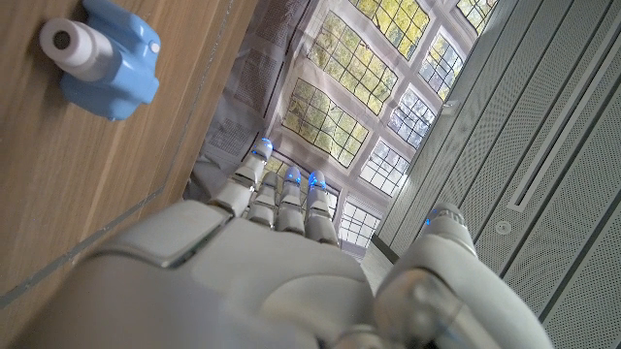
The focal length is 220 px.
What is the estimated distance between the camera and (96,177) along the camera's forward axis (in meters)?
0.270

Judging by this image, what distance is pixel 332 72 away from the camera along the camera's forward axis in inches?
29.58

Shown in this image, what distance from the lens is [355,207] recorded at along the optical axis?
0.961 m

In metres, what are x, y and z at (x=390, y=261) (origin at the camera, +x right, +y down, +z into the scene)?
(0.640, 0.617, 1.815)

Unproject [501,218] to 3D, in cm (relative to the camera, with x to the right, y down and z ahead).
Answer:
(106.3, 19.3, 122.8)

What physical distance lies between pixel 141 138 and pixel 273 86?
49.2 cm

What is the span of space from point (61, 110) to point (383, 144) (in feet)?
2.912

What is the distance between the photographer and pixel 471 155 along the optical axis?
1.539 metres

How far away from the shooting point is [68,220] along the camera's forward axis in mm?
252

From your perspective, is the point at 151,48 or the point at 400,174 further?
the point at 400,174

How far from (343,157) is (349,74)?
0.283 meters

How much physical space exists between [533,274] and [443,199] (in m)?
0.653

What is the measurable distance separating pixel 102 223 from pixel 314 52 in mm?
685

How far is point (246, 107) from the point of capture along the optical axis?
77.5 cm

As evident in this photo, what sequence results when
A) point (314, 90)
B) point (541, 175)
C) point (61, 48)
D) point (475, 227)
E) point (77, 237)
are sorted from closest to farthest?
point (61, 48) < point (77, 237) < point (314, 90) < point (541, 175) < point (475, 227)

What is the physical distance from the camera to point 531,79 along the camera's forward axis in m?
1.362

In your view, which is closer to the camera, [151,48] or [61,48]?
[61,48]

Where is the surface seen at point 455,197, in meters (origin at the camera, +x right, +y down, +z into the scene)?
(0.999, 0.100, 1.527)

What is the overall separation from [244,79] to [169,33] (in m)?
0.475

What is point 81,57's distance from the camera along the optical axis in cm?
15.1

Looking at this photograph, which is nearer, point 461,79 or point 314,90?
point 314,90

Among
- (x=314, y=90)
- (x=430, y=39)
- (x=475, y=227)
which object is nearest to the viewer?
(x=314, y=90)

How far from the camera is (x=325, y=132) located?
0.773 meters
